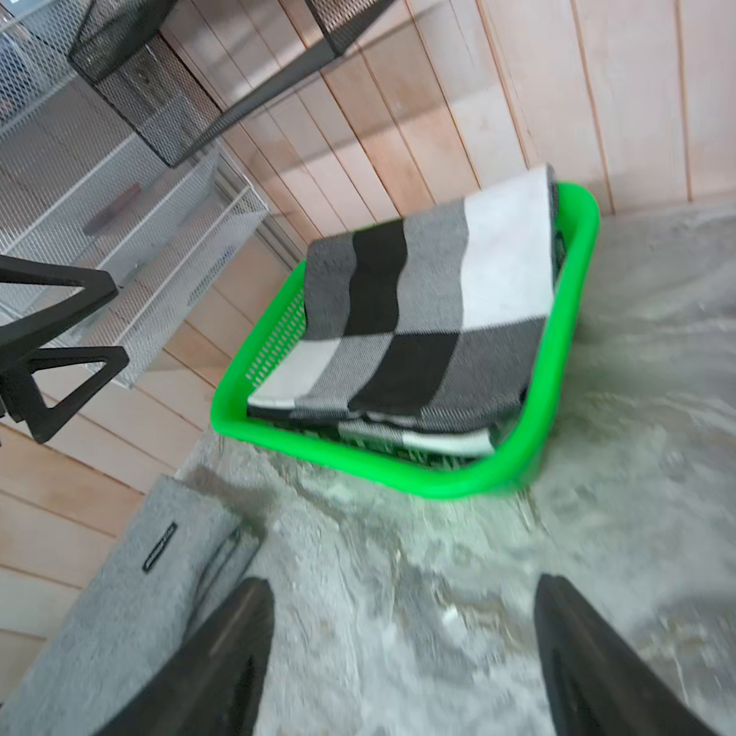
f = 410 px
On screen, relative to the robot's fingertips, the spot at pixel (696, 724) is lower.
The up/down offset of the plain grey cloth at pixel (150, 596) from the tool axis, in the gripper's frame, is 282 mm down.
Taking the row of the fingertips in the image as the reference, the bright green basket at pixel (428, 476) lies above it.
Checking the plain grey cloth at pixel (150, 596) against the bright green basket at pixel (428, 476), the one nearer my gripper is the bright green basket.
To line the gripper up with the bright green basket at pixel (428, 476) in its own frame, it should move 10 mm to the right and 80 mm down.
